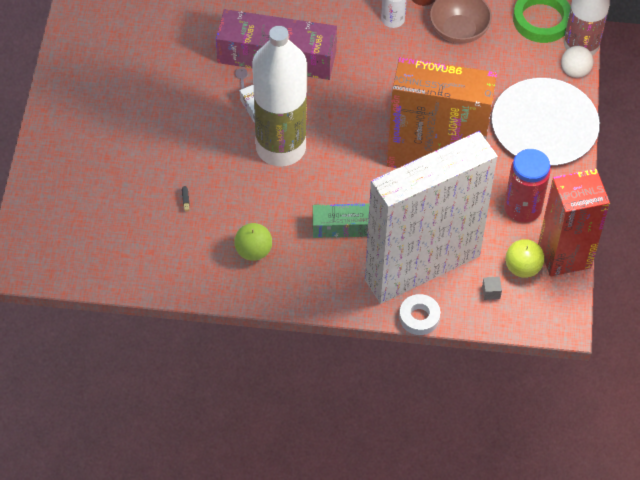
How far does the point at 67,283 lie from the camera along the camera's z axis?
9.153 ft

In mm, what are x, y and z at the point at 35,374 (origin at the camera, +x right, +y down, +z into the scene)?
(-631, 299, 3732)

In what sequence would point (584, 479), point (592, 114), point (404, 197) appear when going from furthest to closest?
point (584, 479) > point (592, 114) > point (404, 197)

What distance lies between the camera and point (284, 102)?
276.1 centimetres

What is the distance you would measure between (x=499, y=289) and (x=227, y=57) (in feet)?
2.186

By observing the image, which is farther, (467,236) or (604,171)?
(604,171)

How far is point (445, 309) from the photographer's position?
109.05 inches

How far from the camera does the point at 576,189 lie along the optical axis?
2.656 metres

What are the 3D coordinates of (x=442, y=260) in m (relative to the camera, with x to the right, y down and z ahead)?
(0.201, 0.034, 2.762)

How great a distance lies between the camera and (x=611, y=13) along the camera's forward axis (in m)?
4.245

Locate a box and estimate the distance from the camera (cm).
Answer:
[436, 108], 275.1 cm

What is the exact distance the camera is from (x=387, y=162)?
2.907 meters

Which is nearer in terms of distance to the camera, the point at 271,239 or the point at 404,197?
the point at 404,197

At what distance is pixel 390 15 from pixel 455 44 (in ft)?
0.426

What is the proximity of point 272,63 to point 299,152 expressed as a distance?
0.247m

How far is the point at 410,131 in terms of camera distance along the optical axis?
281.8 centimetres

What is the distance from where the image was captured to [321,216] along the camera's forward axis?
281.6cm

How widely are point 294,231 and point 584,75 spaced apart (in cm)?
60.6
